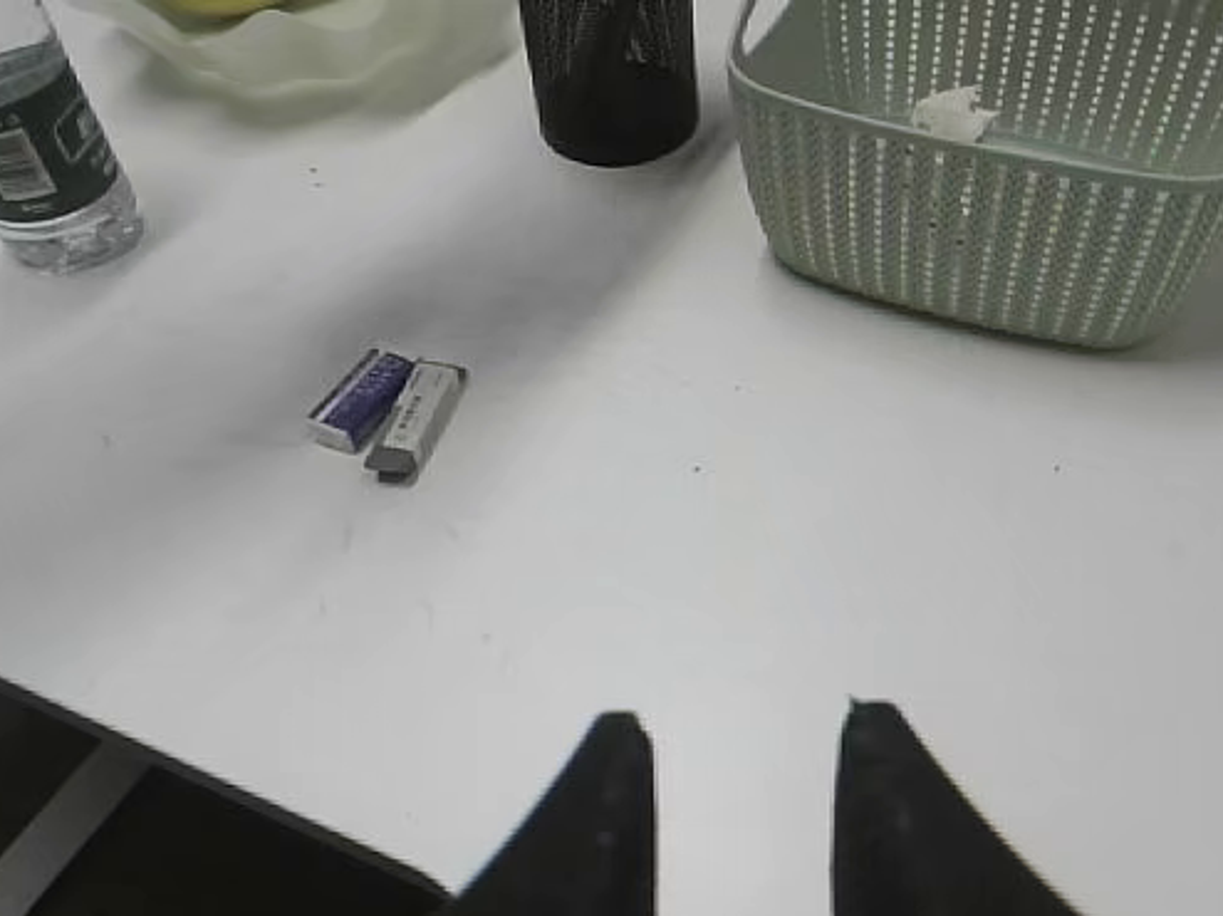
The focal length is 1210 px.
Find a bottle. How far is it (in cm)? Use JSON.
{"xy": [40, 134], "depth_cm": 47.8}
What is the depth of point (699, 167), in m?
0.56
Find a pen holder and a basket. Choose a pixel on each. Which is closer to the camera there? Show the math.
Pen holder: pixel (612, 77), depth: about 54.0 cm
Basket: pixel (1013, 209), depth: about 43.0 cm
Comparison: 43.0 < 54.0
Closer to the camera: basket
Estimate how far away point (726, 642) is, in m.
0.40
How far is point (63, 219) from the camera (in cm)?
50.4
